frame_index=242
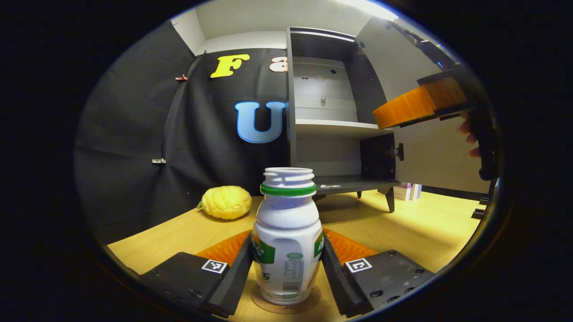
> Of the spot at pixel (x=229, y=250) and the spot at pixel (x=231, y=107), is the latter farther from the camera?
Yes.
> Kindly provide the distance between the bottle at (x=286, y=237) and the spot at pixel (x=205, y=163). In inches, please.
34.3
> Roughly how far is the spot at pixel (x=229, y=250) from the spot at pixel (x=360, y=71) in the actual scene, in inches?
34.3
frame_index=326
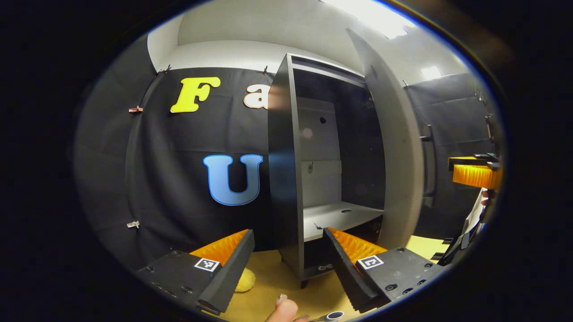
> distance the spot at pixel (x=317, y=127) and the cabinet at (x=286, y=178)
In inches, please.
17.0
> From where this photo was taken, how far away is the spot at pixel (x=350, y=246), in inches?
3.9
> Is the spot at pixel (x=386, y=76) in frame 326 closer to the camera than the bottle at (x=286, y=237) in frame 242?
No.
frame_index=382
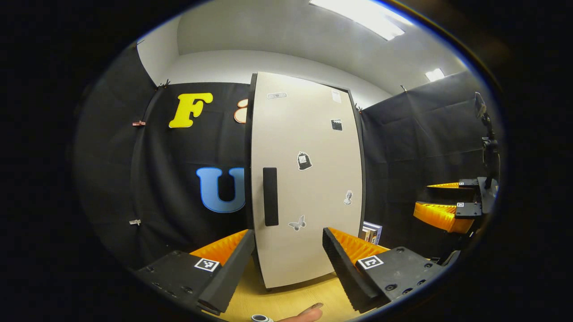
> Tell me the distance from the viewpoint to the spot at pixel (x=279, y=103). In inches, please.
14.8
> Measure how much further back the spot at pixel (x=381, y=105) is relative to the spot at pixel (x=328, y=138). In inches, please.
23.6
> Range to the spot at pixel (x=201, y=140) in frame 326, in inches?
25.8
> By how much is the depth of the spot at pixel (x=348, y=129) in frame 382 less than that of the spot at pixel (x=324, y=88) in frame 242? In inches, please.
9.3
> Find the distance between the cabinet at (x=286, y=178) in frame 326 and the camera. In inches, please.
14.8
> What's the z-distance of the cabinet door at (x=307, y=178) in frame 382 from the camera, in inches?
14.4
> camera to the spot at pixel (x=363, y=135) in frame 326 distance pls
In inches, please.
21.7
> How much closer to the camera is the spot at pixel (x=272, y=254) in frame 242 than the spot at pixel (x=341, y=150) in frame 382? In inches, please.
12.9
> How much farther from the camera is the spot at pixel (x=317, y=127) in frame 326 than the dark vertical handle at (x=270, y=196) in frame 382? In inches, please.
14.1
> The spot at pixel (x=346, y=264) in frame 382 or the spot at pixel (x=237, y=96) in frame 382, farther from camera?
spot at pixel (x=237, y=96) in frame 382
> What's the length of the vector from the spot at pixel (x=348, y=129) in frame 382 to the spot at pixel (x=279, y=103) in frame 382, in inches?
9.6
